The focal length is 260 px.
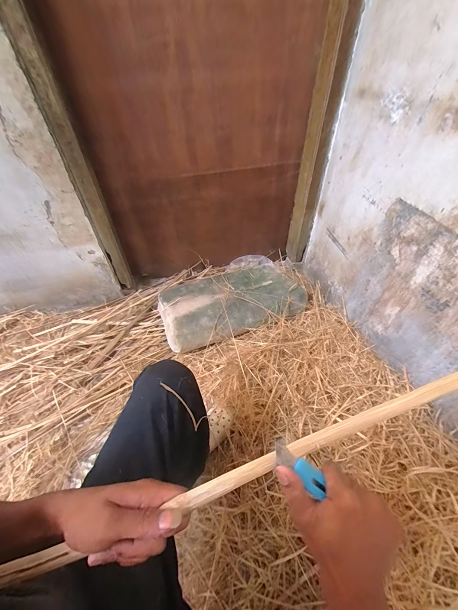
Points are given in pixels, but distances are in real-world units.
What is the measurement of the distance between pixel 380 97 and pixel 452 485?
968 mm

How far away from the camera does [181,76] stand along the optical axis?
856mm

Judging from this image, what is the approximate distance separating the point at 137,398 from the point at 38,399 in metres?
0.701

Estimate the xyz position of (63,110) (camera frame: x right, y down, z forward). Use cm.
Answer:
(-52.0, -61.5, 82.9)

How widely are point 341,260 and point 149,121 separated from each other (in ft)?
2.984

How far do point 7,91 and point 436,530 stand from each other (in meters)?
1.457

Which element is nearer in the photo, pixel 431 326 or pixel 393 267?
pixel 431 326

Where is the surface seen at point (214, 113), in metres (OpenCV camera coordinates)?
(-0.052, -0.693, 0.949)

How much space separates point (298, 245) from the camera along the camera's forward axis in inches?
50.87

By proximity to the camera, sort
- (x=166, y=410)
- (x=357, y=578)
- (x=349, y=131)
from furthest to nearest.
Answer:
(x=349, y=131) → (x=166, y=410) → (x=357, y=578)

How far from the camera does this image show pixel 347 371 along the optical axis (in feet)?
2.791

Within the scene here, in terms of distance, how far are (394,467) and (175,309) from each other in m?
0.849

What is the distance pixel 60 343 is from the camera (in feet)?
3.446

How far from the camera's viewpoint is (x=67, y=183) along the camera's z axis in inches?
34.70

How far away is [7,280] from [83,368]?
20.19 inches

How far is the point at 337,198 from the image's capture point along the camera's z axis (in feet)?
3.257

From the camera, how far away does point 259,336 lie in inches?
41.15

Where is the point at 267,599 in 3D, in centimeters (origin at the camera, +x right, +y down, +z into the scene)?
(8.6, 66.0, 58.9)

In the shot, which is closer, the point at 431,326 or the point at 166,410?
the point at 166,410

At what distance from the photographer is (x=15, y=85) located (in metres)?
0.709

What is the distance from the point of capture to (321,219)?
112.5 cm

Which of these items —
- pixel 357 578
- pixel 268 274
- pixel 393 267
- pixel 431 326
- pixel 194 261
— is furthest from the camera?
pixel 194 261

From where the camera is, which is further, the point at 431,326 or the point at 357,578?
the point at 431,326
